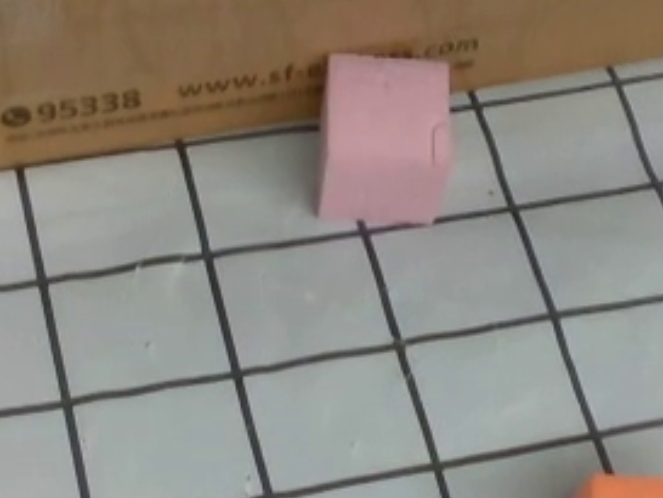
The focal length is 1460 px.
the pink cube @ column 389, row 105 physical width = 3.7 cm
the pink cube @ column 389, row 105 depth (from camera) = 42.5 cm
